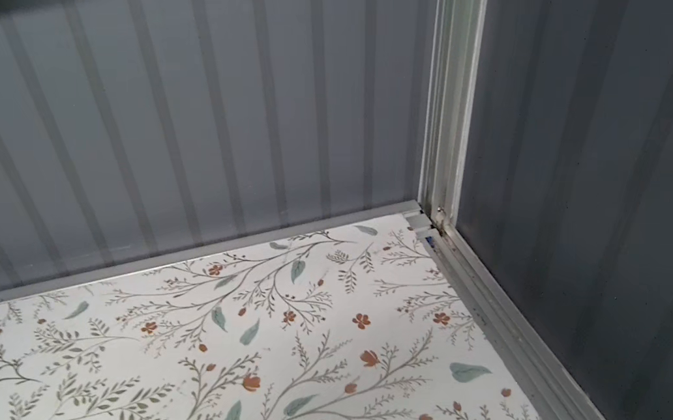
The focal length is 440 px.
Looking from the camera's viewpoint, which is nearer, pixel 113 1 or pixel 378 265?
pixel 113 1

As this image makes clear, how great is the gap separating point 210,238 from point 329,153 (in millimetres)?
181

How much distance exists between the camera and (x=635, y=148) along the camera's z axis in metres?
0.320

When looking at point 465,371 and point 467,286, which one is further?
point 467,286

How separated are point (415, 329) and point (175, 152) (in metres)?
0.303

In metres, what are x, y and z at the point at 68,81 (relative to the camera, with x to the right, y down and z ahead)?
(-0.261, -0.118, 0.397)

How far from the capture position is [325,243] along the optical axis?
1.691ft

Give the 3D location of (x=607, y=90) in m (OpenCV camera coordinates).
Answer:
(0.185, -0.078, 0.331)

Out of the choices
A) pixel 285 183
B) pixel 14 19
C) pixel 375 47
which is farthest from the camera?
pixel 285 183

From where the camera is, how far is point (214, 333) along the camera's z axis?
1.375 ft

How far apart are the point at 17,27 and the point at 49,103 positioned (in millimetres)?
68

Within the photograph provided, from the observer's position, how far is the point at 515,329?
450 mm

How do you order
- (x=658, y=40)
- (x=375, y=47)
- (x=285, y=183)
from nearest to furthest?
1. (x=658, y=40)
2. (x=375, y=47)
3. (x=285, y=183)

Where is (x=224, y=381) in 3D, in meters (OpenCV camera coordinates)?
(-0.102, 0.141, 0.379)

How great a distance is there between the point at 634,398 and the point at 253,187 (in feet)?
1.298

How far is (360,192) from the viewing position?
57.2 centimetres

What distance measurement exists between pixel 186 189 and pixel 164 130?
74 millimetres

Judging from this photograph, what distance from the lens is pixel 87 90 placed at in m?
0.407

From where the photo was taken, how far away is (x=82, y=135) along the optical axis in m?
0.428

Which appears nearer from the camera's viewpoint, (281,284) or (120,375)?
(120,375)

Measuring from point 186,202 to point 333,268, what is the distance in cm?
18.9

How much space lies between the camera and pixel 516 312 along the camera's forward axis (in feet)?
1.560

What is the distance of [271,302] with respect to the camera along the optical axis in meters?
0.448
